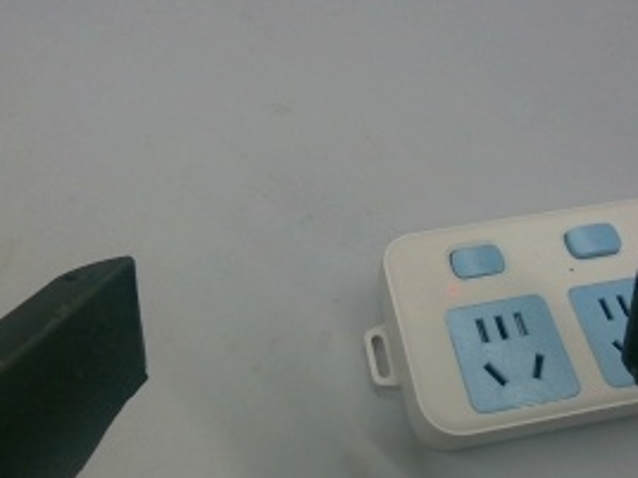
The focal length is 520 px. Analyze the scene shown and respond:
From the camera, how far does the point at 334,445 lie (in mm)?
173

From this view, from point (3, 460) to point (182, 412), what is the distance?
124 millimetres

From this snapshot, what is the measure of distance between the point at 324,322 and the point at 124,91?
0.541 feet

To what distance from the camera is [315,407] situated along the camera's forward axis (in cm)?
18.0

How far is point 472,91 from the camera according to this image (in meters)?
0.262

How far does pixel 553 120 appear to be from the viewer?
250 millimetres

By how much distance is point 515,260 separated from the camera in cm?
17.6

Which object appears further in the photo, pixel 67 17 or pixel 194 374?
pixel 67 17

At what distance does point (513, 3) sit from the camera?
0.988ft

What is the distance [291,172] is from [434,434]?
0.432 ft

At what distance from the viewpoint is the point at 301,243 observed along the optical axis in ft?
0.711

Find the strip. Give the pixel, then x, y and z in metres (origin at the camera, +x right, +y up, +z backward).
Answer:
[548,317], at (0.074, -0.025, -0.164)

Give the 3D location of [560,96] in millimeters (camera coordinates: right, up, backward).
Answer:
(123, 73, -259)

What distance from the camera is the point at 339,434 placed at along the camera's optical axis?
17.5 cm

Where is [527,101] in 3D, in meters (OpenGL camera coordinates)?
(0.105, 0.070, -0.258)

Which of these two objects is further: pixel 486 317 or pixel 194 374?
pixel 194 374

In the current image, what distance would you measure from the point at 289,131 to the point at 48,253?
0.389 ft

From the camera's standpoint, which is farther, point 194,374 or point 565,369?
point 194,374
